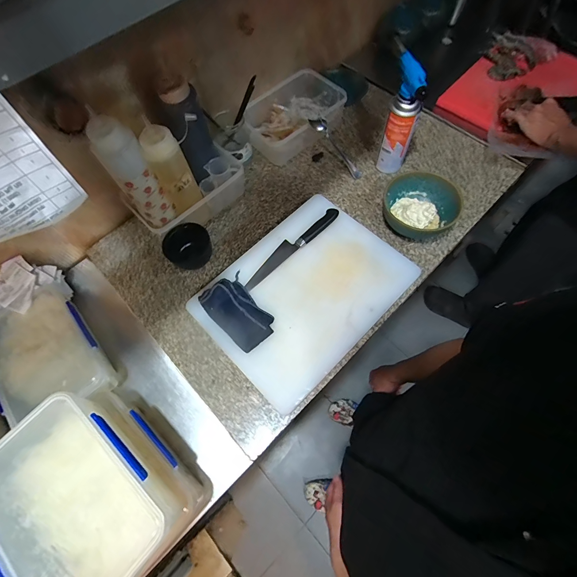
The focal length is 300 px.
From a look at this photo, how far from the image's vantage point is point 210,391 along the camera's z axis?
57.7 centimetres

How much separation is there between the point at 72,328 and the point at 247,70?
0.673 m

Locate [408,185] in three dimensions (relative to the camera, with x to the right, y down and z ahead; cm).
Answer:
(27.4, -23.6, 69.6)

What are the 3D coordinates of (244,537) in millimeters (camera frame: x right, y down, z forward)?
(-179, 1009, 1232)

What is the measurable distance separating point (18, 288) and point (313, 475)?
1262 millimetres

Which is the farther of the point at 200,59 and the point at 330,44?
the point at 330,44

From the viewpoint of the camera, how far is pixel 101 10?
55.4 centimetres

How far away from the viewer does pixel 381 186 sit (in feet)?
2.476

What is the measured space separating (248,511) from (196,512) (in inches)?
38.35

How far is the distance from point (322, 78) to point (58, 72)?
0.588 m

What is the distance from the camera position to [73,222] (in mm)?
683

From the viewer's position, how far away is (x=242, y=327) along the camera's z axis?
58.6cm

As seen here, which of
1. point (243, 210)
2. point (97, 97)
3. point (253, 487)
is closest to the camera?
point (97, 97)

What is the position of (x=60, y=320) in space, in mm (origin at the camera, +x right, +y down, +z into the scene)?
(-444, 62, 592)

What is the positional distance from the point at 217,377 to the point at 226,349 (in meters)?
0.057

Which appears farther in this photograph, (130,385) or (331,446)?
(331,446)

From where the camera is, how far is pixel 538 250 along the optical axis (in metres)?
0.830

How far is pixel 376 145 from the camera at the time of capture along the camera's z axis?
802 mm

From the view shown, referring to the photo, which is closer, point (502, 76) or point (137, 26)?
point (137, 26)

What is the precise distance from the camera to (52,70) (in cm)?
47.9

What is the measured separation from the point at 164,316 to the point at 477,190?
0.788 m

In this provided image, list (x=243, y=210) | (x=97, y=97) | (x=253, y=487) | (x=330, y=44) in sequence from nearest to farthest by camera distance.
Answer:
(x=97, y=97)
(x=243, y=210)
(x=330, y=44)
(x=253, y=487)

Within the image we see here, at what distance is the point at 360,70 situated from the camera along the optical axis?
0.909m
